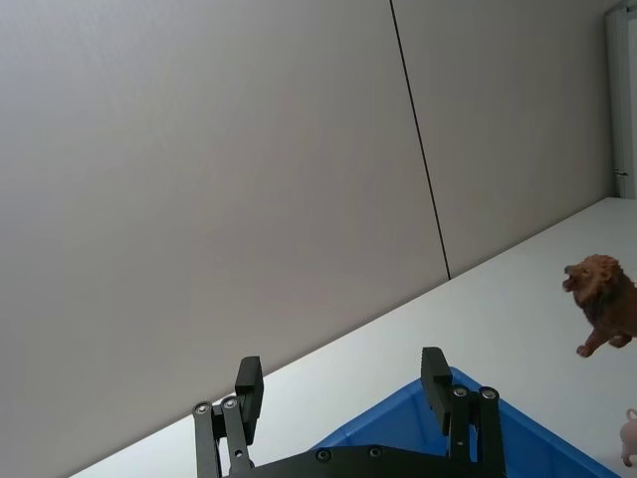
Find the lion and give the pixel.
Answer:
(607, 304)

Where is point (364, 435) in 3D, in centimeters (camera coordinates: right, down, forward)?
(3.9, 17.7, 34.0)

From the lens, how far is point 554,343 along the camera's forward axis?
1.560 feet

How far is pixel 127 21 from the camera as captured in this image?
0.433m

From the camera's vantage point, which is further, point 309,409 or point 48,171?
point 309,409

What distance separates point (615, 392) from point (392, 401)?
0.763 ft

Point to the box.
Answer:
[434,425]

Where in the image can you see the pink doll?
(629,436)

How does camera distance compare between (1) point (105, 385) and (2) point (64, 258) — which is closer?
(2) point (64, 258)

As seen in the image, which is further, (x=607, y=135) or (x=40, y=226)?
(x=607, y=135)

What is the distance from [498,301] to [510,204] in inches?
8.29

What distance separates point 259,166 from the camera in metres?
0.518

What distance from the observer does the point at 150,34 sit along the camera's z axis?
0.444 m

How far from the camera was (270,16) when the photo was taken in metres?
0.492

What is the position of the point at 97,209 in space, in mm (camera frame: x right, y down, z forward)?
(-259, -27, 451)

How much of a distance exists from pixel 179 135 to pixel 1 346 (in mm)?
309

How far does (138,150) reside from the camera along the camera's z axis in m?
0.458

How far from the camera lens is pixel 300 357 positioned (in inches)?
23.13

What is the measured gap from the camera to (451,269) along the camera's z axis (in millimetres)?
676

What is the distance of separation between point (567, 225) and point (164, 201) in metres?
0.715
